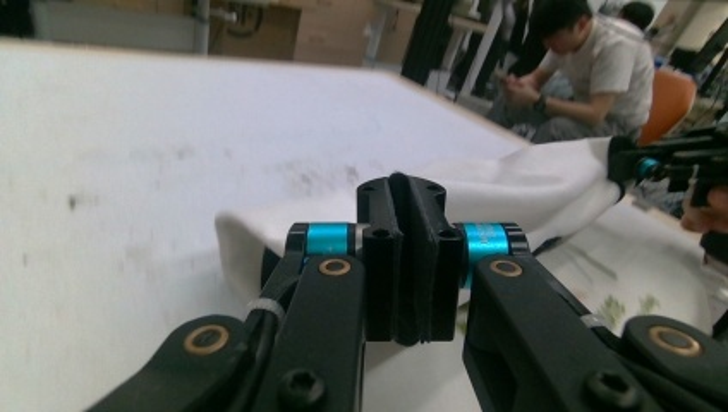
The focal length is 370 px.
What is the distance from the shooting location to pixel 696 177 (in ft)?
0.96

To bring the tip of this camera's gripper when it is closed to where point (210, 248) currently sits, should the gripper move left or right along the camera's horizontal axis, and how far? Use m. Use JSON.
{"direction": "left", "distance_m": 0.088}

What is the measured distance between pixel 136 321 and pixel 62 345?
2.3cm

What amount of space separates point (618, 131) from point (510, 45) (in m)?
1.68

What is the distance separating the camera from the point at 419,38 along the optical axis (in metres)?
1.41

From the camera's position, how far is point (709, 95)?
2.69 metres

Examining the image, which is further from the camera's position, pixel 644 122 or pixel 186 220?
pixel 644 122

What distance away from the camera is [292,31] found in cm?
238.9

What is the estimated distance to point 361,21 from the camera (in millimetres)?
3038

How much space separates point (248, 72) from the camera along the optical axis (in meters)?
0.45

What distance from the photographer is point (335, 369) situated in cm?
5.0

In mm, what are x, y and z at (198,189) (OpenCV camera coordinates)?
(-101, -10, 227)

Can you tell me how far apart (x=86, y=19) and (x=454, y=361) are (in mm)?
1871

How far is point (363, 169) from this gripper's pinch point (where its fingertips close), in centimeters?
20.7

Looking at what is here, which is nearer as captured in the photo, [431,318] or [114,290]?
[431,318]

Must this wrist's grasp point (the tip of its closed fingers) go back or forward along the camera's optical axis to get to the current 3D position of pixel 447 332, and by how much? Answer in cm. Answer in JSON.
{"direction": "back", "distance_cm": 2.3}

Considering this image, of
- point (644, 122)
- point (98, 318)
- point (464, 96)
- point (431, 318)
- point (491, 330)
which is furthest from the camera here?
point (464, 96)

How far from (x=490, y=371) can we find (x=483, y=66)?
344.6 centimetres

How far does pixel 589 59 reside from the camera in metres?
1.53

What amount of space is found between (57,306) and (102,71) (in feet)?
0.90

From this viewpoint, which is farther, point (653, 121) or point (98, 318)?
point (653, 121)

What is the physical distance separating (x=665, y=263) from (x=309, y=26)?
2.86m

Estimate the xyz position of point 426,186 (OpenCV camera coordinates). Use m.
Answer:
(0.019, -0.006, 0.112)

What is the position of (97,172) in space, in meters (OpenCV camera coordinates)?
(-0.154, -0.019, 0.213)

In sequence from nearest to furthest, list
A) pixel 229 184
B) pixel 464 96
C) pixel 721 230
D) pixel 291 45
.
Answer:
pixel 229 184
pixel 721 230
pixel 291 45
pixel 464 96

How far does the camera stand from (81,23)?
143.2 centimetres

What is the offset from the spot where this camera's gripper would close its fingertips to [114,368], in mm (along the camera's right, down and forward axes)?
(-97, 55, 17)
